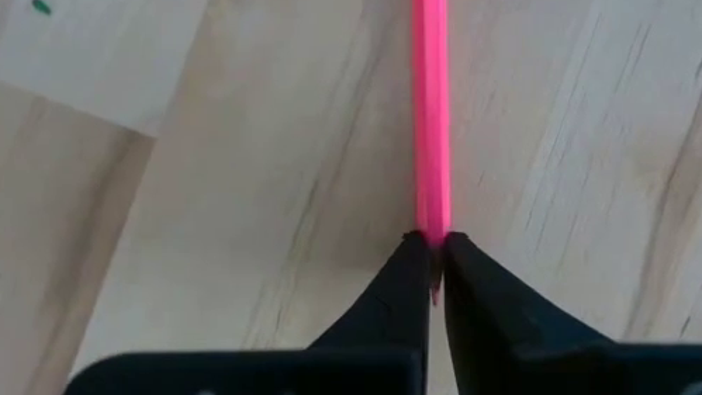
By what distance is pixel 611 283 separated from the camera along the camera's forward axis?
86mm

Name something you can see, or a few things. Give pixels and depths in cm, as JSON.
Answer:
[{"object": "pink pencil", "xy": [428, 78], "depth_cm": 8.3}]

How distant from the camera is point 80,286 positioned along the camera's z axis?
9.4 centimetres

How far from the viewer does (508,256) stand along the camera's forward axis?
0.087m

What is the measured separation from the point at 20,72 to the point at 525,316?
100 mm

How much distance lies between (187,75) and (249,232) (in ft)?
0.105

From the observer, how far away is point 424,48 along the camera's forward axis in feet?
0.273

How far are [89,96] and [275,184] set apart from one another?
1.53 inches

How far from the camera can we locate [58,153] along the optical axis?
92mm

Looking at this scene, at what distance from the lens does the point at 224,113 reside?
0.089 m

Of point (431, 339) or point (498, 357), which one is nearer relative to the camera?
point (498, 357)

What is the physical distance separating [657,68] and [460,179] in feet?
0.143

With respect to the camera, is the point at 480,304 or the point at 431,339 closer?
the point at 480,304

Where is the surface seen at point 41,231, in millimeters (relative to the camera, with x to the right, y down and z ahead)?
(-59, 6, 94)

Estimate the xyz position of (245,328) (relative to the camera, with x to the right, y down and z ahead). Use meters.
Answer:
(-0.020, 0.025, 0.093)

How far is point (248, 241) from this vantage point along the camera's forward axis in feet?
0.298

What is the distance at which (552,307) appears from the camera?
2.68 inches
